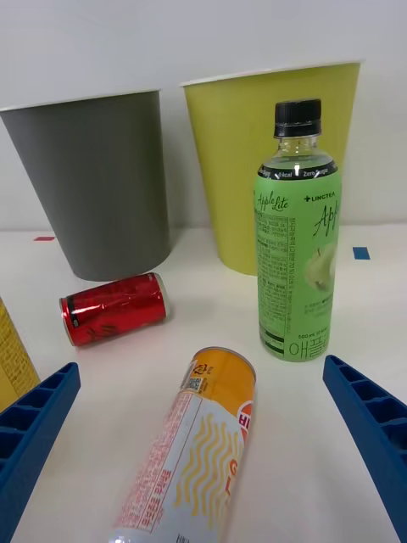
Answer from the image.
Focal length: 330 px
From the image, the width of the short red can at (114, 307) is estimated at 5.5 cm.
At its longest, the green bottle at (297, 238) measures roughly 20.6 cm.
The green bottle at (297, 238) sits 23.6 cm from the camera.
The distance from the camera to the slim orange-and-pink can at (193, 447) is 18.2 cm.
